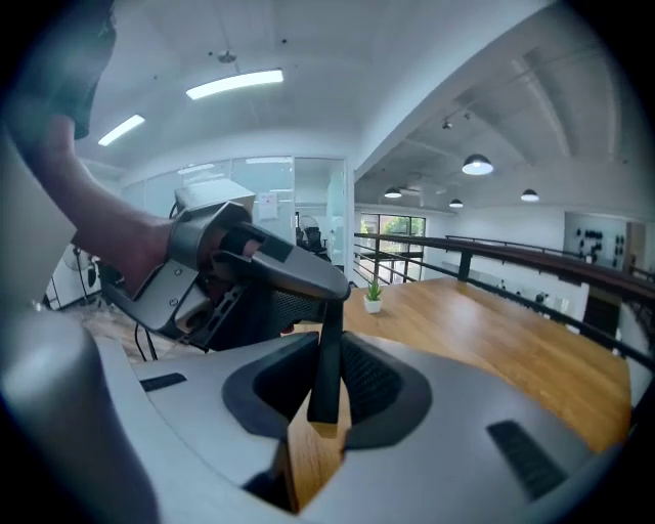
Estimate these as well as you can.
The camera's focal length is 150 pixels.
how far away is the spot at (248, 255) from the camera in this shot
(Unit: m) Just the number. 0.11
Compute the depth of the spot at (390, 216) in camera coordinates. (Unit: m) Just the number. 5.40
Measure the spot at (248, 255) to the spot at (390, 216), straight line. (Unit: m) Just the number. 5.97
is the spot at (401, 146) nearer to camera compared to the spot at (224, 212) no
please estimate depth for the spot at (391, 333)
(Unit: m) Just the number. 0.38
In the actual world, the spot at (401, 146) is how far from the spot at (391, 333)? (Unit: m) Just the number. 4.53
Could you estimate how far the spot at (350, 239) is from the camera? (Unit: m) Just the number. 2.74
